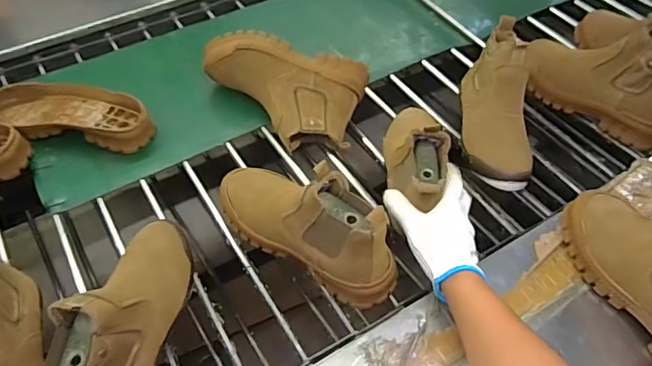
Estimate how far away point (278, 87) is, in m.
0.733
